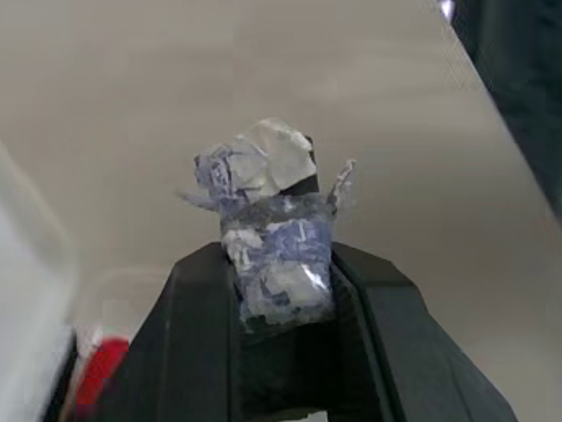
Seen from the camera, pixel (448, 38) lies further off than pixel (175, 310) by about 14.1 inches.
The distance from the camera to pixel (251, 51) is 16.0 inches.
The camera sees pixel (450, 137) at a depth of 13.0 inches.
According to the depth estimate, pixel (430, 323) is 3.0 inches from the camera.
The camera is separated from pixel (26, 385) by 7.4 inches.
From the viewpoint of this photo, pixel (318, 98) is 14.2 inches away.
